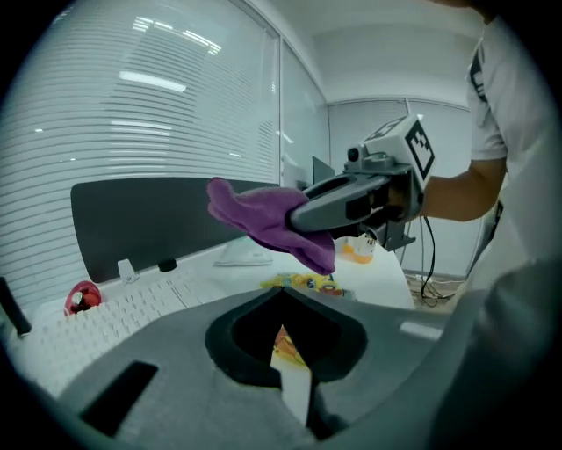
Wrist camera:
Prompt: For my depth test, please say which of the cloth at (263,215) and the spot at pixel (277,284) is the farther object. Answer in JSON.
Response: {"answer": "spot at pixel (277,284)"}

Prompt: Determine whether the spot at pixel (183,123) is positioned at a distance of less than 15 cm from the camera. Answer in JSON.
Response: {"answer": false}

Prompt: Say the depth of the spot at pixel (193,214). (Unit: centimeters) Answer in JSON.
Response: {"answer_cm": 37.8}

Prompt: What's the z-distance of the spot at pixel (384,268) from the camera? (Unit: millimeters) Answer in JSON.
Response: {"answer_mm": 323}

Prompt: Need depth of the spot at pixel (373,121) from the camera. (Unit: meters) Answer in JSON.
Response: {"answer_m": 1.283}

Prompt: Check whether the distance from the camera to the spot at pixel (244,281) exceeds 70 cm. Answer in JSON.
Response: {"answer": false}

